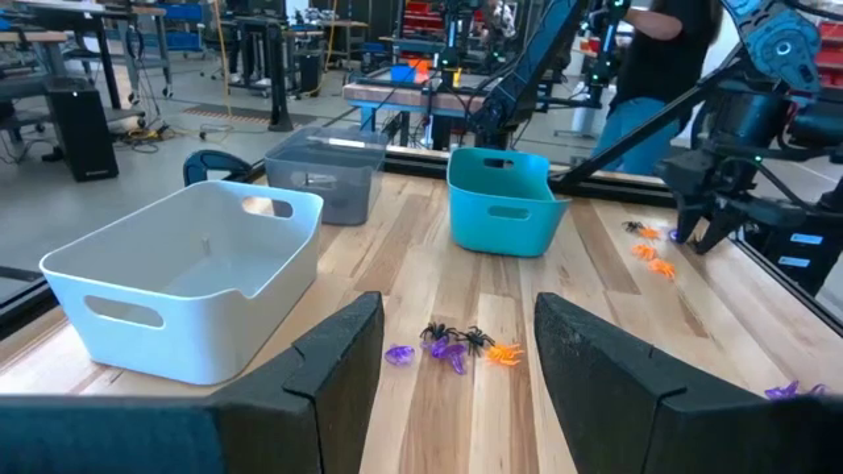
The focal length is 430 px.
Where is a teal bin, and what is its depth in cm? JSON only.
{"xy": [507, 211], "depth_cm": 48.5}
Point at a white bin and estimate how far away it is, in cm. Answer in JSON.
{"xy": [182, 282], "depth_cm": 40.9}
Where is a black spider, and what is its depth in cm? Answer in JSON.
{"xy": [472, 336], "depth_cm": 37.4}
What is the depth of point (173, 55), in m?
5.274
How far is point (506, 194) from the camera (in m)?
0.671
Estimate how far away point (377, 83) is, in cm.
180.2
